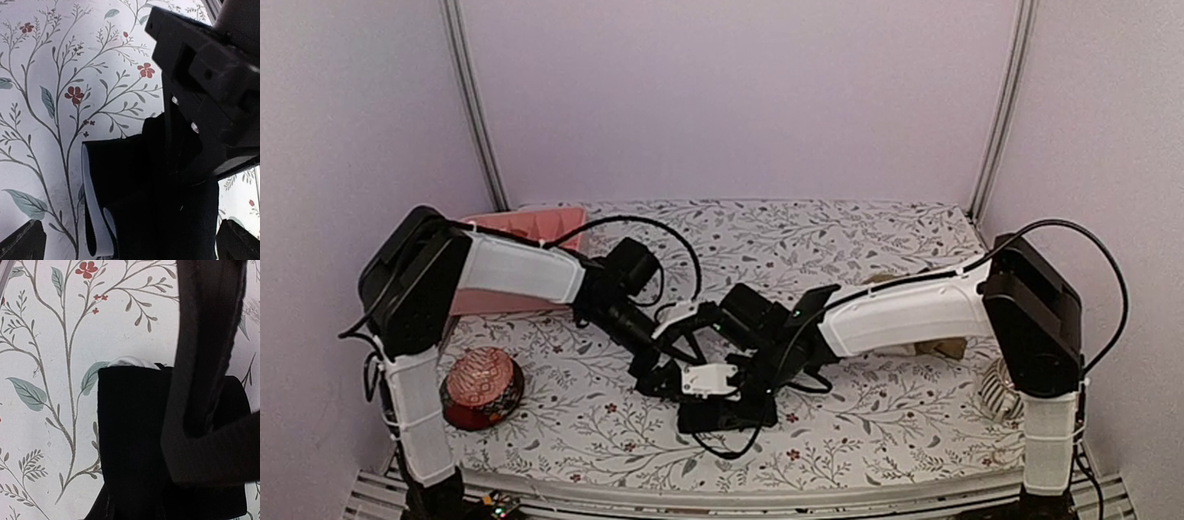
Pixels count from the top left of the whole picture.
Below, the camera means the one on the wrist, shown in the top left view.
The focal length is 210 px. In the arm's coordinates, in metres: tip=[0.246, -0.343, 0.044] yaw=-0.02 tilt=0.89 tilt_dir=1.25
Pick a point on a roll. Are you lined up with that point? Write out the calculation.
Roll: at (145, 217)
Going straight down, the gripper lands at: (123, 231)
Gap right in the image ≈ 0.015 m
Gap up in the image ≈ 0.008 m
Image right, in the arm's axes = (cos(yaw), sin(yaw)) = (cos(-0.02), sin(-0.02)) = (1.000, -0.020)
Image up, in the arm's axes = (-sin(yaw), cos(yaw)) = (0.020, 1.000)
Move = gap right × image right + gap up × image up = 0.015 × (1.000, -0.020) + 0.008 × (0.020, 1.000) = (0.015, 0.008) m
New position = tip + move = (0.246, -0.343) + (0.015, 0.008) = (0.261, -0.335) m
Distance to move = √(0.015² + 0.008²) = 0.017 m
Lined up (within 0.02 m)? 0.017 < 0.02, so yes
